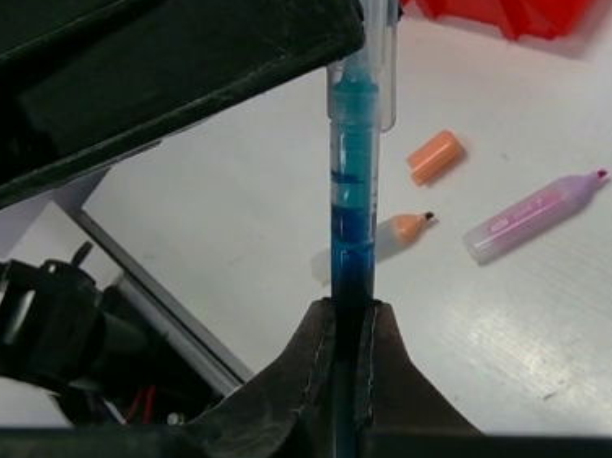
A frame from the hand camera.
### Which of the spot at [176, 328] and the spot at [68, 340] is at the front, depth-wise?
the spot at [68, 340]

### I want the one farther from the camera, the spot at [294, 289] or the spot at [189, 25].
the spot at [294, 289]

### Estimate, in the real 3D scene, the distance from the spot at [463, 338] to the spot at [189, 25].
33.2 centimeters

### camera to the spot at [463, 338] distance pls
40.7 centimeters

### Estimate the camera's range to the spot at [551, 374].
36.3 centimeters

